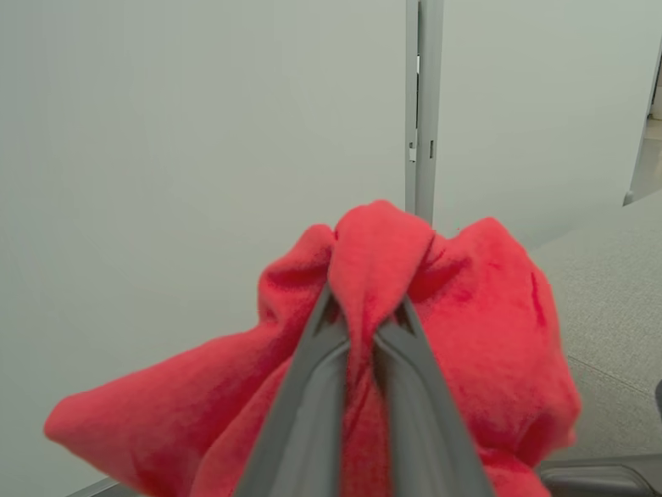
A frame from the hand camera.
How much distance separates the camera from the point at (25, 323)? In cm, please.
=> 50.2 cm
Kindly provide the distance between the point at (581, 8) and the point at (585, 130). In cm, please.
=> 30.3 cm
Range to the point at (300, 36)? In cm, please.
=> 58.3 cm
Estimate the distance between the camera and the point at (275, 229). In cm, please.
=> 65.5 cm
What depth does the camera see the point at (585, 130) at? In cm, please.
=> 106.8 cm
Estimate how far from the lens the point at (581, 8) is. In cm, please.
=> 90.9 cm
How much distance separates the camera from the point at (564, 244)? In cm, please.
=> 65.2 cm
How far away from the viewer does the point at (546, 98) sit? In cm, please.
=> 93.2 cm
